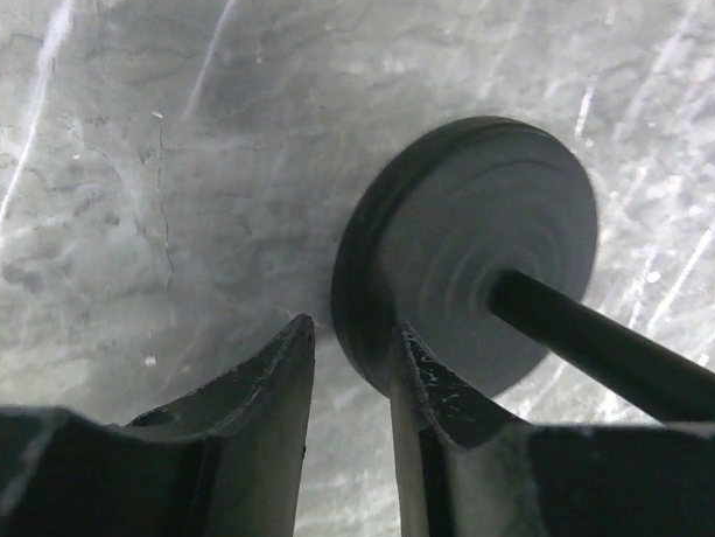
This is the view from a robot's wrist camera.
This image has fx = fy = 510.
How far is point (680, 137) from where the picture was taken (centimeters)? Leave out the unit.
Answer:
22
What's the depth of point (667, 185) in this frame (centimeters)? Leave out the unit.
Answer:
23
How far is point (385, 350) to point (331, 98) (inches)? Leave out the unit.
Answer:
3
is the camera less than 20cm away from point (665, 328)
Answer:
no
